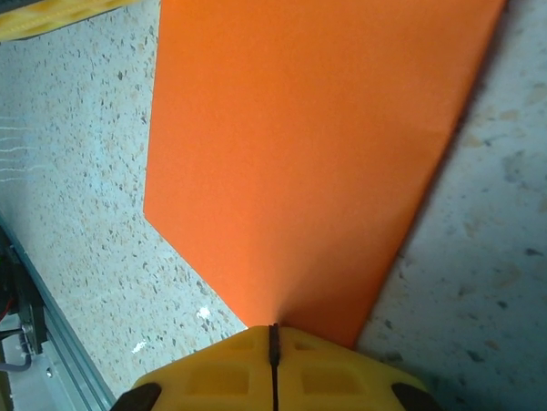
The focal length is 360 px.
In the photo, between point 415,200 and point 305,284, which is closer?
point 415,200

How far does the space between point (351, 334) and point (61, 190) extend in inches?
8.55

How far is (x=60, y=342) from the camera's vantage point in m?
0.306

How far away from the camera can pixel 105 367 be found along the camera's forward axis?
22.0 centimetres

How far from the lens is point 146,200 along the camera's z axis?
0.140 meters

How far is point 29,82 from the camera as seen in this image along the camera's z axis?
0.240 metres

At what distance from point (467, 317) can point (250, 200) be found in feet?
0.185

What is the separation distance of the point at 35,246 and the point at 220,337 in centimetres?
27.8

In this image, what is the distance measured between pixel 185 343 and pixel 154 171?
2.62 inches

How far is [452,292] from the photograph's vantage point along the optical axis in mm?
61

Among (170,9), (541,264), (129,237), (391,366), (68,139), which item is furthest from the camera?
(68,139)

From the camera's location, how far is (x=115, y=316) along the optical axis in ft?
0.625

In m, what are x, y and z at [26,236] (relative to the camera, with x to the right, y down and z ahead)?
(-0.239, 0.030, 0.339)

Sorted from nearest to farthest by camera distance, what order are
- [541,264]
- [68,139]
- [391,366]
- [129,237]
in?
1. [541,264]
2. [391,366]
3. [129,237]
4. [68,139]

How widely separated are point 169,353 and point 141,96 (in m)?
0.104

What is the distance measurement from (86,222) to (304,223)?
0.162 m

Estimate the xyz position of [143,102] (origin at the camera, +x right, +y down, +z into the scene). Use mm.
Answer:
(-47, -37, 130)

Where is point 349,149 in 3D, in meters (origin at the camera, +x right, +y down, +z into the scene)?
(0.015, -0.011, 0.072)

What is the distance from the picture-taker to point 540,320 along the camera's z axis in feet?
0.173

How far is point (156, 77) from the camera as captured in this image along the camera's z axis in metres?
0.119

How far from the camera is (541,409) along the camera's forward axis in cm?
5.4

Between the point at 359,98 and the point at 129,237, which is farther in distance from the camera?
the point at 129,237

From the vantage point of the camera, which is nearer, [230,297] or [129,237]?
[230,297]
